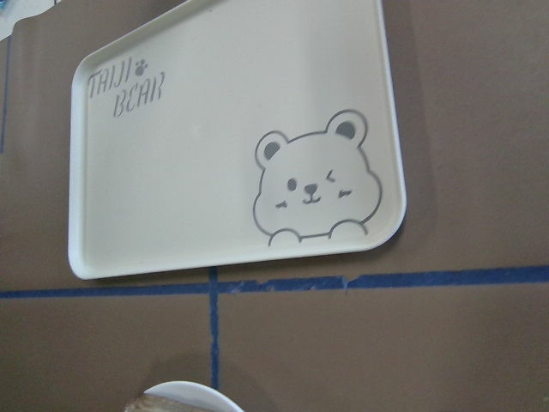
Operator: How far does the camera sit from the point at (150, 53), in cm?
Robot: 44.8 cm
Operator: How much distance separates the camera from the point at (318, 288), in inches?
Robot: 12.3 in
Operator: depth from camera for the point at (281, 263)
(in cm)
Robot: 33.1 cm
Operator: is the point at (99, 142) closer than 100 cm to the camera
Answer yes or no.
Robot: Yes
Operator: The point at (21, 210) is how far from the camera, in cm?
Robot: 54.7 cm
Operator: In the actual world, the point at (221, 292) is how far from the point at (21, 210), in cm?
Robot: 36.4 cm
